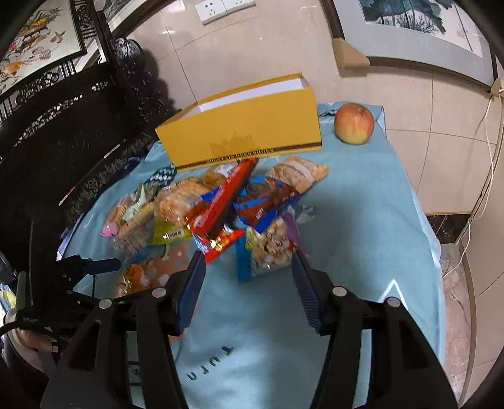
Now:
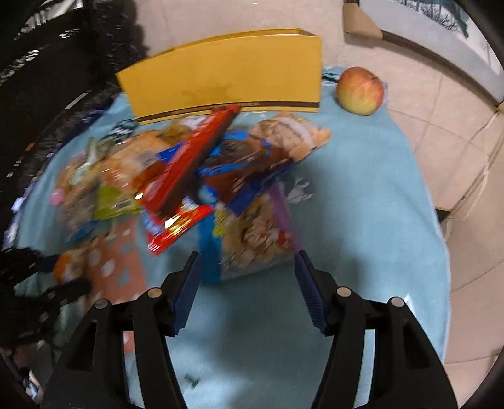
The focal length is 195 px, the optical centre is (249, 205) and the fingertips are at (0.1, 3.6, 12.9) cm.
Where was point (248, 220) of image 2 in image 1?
[268, 237]
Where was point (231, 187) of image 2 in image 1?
[255, 215]
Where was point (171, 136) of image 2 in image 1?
[208, 182]
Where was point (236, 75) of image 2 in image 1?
[252, 127]
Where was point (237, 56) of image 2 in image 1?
[250, 113]
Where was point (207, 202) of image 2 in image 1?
[240, 227]
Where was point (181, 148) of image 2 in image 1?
[218, 192]
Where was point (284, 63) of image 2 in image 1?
[287, 114]
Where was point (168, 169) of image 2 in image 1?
[211, 206]
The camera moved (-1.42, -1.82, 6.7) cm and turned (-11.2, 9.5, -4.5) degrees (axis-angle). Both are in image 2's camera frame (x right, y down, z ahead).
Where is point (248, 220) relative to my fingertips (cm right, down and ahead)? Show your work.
Same point in image 1: (268, 237)
Lens distortion: small
Without the rotation = (268, 237) rotated by (11.2, -9.5, 4.5) degrees = (234, 199)
Disparity in y = 199 - 220 = -21 px
Pixels from centre = 199 - 205 = -6 px
Depth = (focal length · move down - pixels from centre · move ahead) / disparity = (195 · (-1.82) - (-6) · 6.7) / (-21) = (-354.9 - (-40.2)) / (-21) = -314.7 / (-21) = 15.0 cm
Right of the camera = (x - centre x) · depth / focal length = (248 - 249) · 15.0 / 195 = -0.1 cm
Down from the camera = (y - centre y) · depth / focal length = (220 - 205) · 15.0 / 195 = 1.2 cm
Offset = (right, down, depth) - fingertips = (-0.1, 1.2, 15.0) - (0.1, 3.6, 12.9) = (-0.2, -2.4, 2.1) cm
Between the fingers? no
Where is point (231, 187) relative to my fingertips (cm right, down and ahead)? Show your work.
Same point in image 1: (255, 215)
Lens distortion: small
Without the rotation = (255, 215) rotated by (11.2, -9.5, 4.5) degrees = (223, 176)
Disparity in y = 176 - 187 = -11 px
Pixels from centre = 176 - 205 = -29 px
Depth = (focal length · move down - pixels from centre · move ahead) / disparity = (195 · (-1.82) - (-29) · 6.7) / (-11) = (-354.9 - (-194.3)) / (-11) = -160.6 / (-11) = 14.6 cm
Right of the camera = (x - centre x) · depth / focal length = (231 - 249) · 14.6 / 195 = -1.3 cm
Down from the camera = (y - centre y) · depth / focal length = (187 - 205) · 14.6 / 195 = -1.3 cm
Offset = (right, down, depth) - fingertips = (-1.3, -1.3, 14.6) - (0.1, 3.6, 12.9) = (-1.4, -4.9, 1.7) cm
Between the fingers? no
